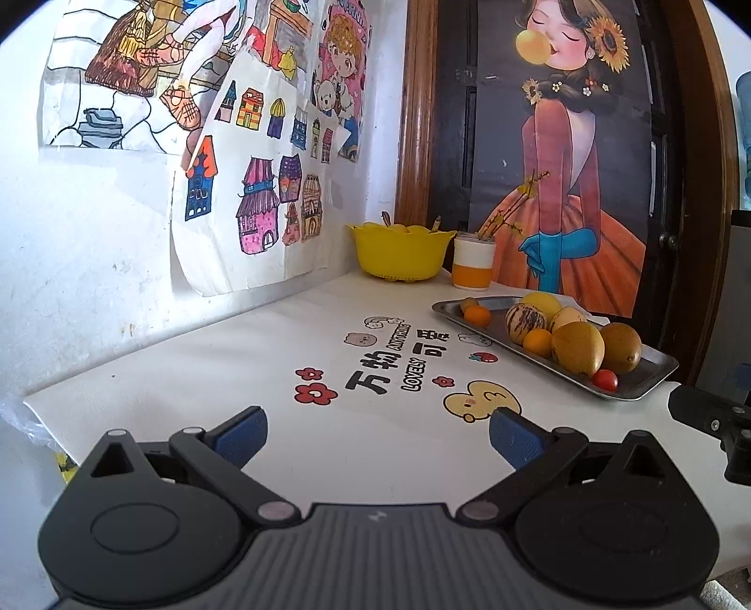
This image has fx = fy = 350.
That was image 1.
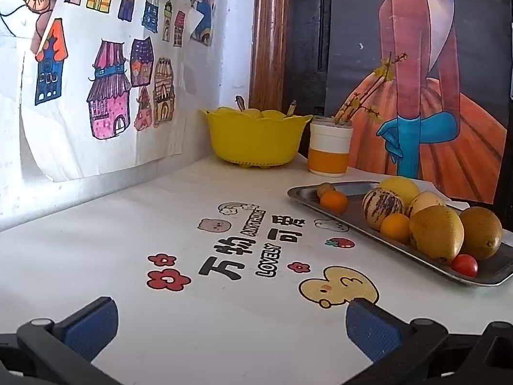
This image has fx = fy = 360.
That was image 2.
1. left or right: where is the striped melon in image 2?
right
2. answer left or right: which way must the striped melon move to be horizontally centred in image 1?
left
